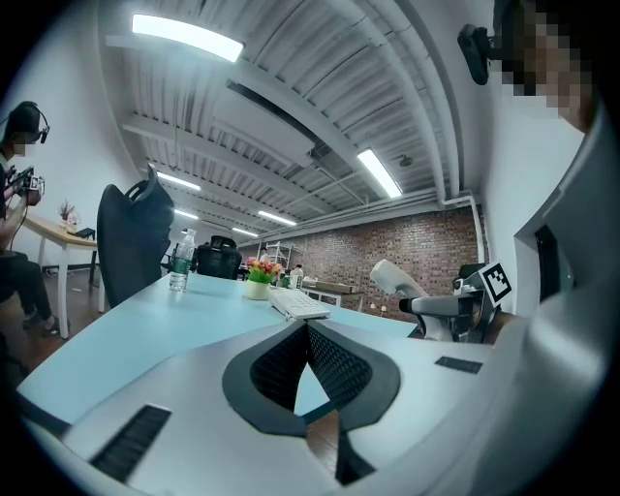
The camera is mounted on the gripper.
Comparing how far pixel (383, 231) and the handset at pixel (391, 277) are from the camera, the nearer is the handset at pixel (391, 277).
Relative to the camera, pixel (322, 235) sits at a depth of 4.88 meters.
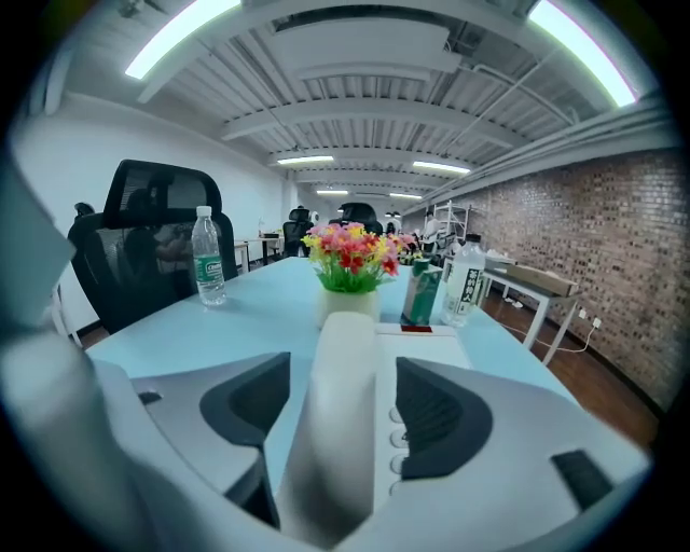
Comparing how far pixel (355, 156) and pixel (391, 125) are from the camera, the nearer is pixel (391, 125).
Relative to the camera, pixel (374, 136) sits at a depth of 2.74 meters.
